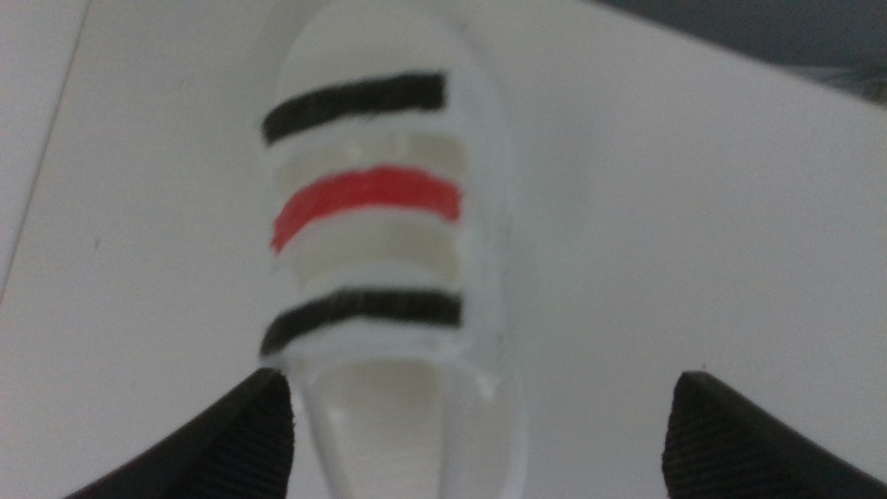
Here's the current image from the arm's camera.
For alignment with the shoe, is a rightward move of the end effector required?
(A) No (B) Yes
(A)
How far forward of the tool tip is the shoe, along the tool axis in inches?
0.8 inches
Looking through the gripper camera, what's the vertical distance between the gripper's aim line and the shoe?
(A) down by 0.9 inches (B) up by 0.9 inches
(B)
